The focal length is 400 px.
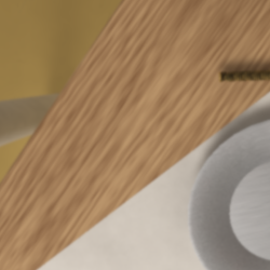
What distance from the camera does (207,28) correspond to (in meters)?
0.29

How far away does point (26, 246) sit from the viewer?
1.084ft

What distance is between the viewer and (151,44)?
0.963ft

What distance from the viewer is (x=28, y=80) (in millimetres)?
1286

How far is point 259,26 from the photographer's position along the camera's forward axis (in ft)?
0.92

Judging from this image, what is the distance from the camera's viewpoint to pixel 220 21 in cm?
28.4
